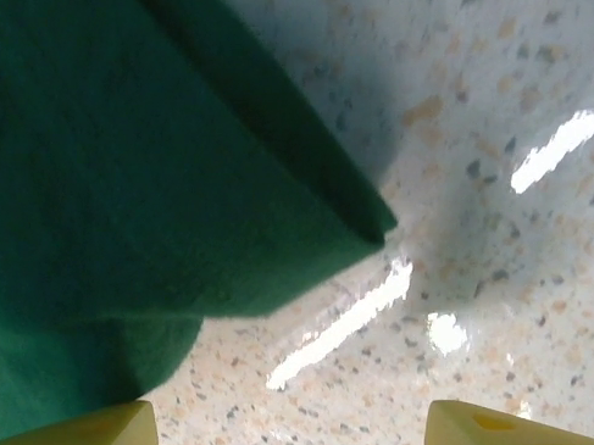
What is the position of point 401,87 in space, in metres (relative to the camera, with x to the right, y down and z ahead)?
(0.018, -0.024, 0.085)

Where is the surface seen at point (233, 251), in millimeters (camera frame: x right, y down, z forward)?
(-12, 5, 88)

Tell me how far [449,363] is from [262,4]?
0.09 metres

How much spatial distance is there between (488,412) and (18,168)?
0.310ft

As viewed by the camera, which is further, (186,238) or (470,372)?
(470,372)

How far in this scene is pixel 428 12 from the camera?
0.08m

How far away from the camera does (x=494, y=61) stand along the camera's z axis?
0.267ft

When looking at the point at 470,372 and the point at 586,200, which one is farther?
the point at 470,372

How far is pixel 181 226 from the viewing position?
86 millimetres

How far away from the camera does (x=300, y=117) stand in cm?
8.5

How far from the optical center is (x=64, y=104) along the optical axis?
0.08 m

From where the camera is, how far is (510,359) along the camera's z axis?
0.353 feet

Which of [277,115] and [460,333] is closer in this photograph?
[277,115]

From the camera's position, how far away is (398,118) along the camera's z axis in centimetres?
8.7

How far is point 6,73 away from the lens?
80 mm

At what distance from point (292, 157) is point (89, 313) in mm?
50

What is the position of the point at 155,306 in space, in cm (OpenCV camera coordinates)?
(-2.8, 1.7, 9.2)

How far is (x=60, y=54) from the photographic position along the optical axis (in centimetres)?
7.8

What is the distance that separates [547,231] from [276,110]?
57 mm

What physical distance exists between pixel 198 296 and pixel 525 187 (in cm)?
6.5
